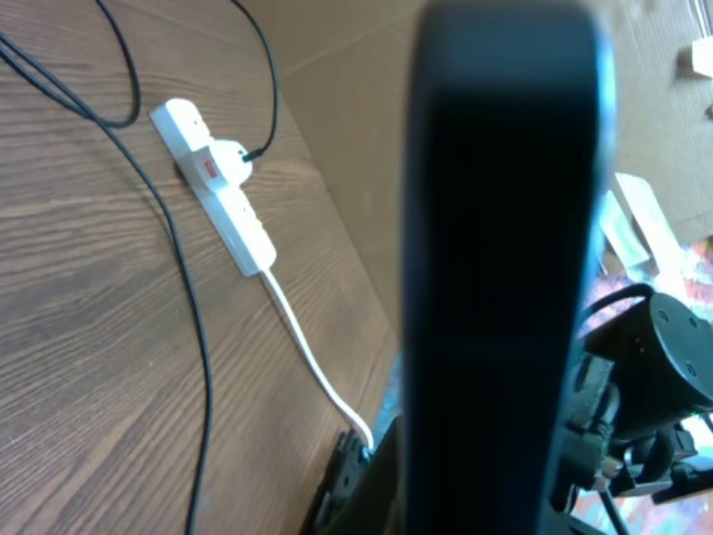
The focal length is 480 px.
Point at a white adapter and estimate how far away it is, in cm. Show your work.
Pixel: (208, 156)
Endpoints: (177, 99), (272, 260)
Apparent size = sqrt((272 - 177)^2 + (260 - 99)^2) = 187 px
Physical size ≈ 20.3 cm
Depth = focal length * physical size / apparent size = 480 * 20.3 / 187 = 52.1 cm
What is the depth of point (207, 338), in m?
0.46
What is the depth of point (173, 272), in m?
0.45
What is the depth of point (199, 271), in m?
0.49
